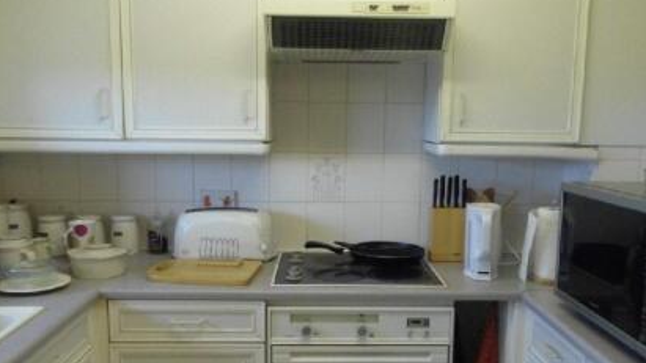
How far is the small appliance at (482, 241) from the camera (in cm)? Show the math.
Opposite edges: (483, 202), (481, 280)
True span ~ 27.1 cm
Apparent span = sqrt((483 - 481)**2 + (280 - 202)**2) = 78 px
Focal length ~ 580 px
Depth = focal length * true span / apparent span = 580 * 27.1 / 78 = 201.5 cm
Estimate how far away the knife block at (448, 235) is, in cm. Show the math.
Opposite edges: (447, 207), (445, 262)
True span ~ 21.1 cm
Apparent span = sqrt((447 - 445)**2 + (262 - 207)**2) = 55 px
Depth = focal length * true span / apparent span = 580 * 21.1 / 55 = 222.5 cm
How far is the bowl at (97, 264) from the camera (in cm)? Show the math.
Opposite edges: (69, 265), (128, 259)
True span ~ 20.8 cm
Apparent span = sqrt((128 - 69)**2 + (265 - 259)**2) = 59 px
Depth = focal length * true span / apparent span = 580 * 20.8 / 59 = 204.5 cm
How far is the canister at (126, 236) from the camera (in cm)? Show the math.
Opposite edges: (130, 214), (130, 254)
True span ~ 15.8 cm
Apparent span = 254 - 214 = 40 px
Depth = focal length * true span / apparent span = 580 * 15.8 / 40 = 229.1 cm
